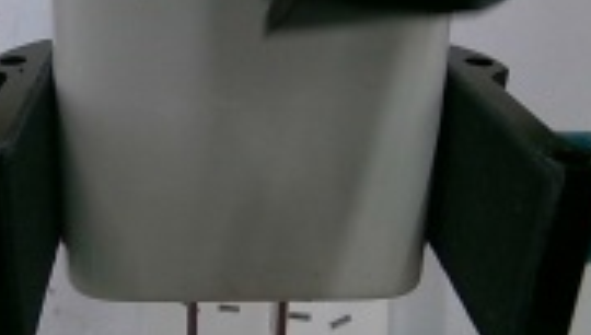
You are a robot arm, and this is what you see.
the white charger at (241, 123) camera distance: 88 millimetres.
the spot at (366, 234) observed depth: 97 millimetres.
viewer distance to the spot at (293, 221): 94 millimetres.
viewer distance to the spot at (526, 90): 308 millimetres.
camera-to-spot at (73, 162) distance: 88 millimetres.
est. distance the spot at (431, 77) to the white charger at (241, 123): 24 millimetres.
